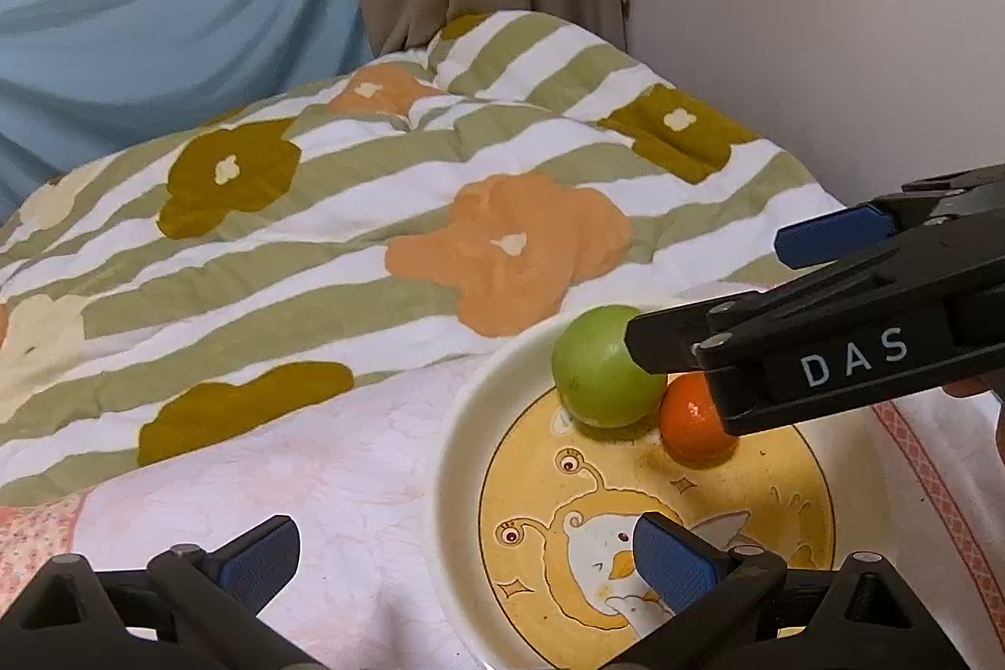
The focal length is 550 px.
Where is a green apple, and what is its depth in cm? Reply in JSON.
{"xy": [603, 388], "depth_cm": 22.1}
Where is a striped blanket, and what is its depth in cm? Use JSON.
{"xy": [213, 279], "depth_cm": 63.4}
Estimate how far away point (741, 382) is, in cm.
9.6
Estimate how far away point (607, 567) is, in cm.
21.1
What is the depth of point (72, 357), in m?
0.595
